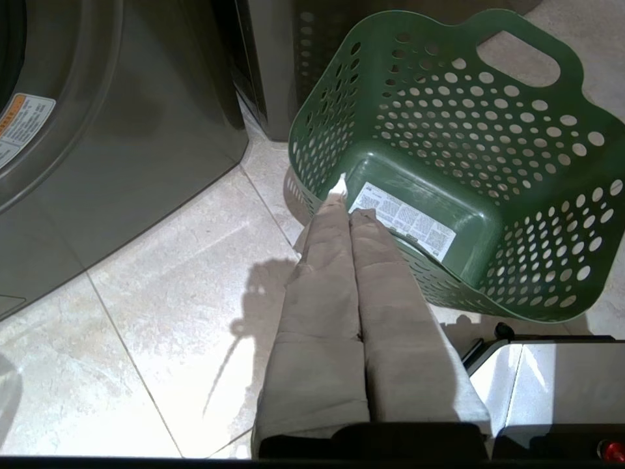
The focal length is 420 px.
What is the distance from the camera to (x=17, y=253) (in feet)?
1.843

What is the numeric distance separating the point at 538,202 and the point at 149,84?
0.569 meters

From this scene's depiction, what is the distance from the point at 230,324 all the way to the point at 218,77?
0.398m

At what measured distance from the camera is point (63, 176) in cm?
49.6

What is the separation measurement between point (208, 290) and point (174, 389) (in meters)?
0.171

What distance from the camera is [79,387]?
0.690m

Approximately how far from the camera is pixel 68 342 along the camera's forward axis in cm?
70.7

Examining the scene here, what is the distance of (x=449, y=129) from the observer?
663 mm

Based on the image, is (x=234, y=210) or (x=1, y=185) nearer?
(x=1, y=185)

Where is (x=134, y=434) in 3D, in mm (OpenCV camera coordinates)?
(-289, 325, 675)

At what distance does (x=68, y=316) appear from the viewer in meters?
0.717

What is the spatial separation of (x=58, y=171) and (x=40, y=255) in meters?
0.180

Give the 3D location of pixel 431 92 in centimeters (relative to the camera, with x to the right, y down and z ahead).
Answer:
(17.2, -20.4, 61.4)

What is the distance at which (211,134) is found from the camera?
630 millimetres

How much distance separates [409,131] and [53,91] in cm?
51.5

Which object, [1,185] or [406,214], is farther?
[406,214]

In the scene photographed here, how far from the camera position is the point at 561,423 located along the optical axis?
1.536 feet

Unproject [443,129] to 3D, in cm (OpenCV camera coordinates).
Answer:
(20.6, -16.5, 67.0)

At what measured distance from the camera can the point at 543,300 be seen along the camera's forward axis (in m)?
0.524

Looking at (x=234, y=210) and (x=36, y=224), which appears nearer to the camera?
(x=36, y=224)

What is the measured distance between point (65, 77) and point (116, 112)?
0.061 m
